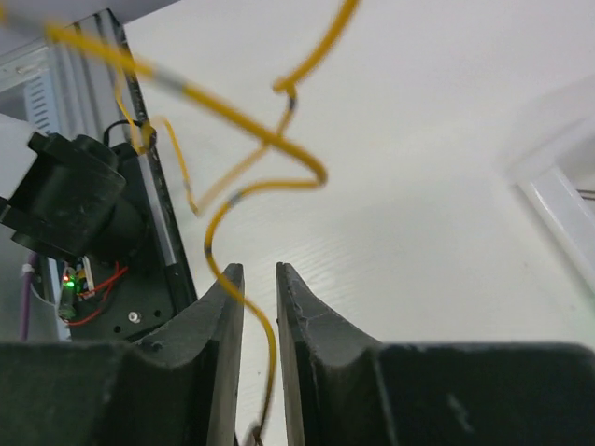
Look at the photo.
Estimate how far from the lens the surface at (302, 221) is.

about 375mm

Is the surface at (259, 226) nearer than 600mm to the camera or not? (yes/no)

yes

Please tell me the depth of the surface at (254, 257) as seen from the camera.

about 369mm

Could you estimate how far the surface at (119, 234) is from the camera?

about 332mm

